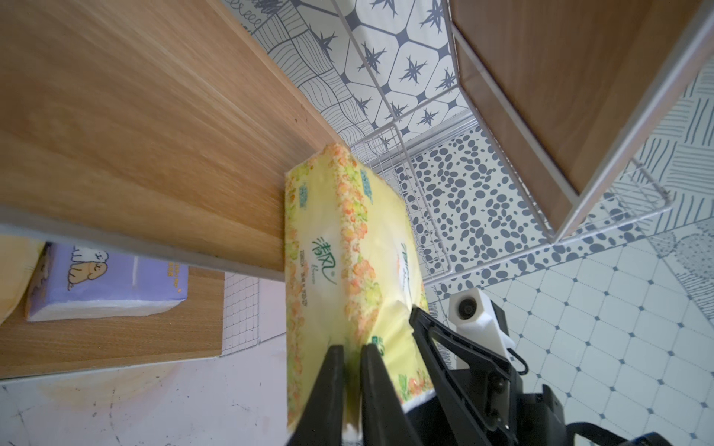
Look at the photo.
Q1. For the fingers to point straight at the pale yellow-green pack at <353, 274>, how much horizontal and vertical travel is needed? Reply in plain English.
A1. Aiming the tool tip at the pale yellow-green pack at <353, 274> without moving forward requires 0 mm to the right and 21 mm up.

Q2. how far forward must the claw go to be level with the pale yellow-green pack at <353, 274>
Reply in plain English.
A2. The pale yellow-green pack at <353, 274> lies ahead of the gripper tips, along the gripper axis, by 20 mm.

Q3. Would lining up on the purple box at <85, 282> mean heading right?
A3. nope

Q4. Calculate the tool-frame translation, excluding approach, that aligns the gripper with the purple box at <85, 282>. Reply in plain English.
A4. To center the purple box at <85, 282> on the tool axis, the gripper moves 210 mm to the left and 44 mm down.

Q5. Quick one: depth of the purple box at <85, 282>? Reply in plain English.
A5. The camera sees the purple box at <85, 282> at a depth of 197 mm.

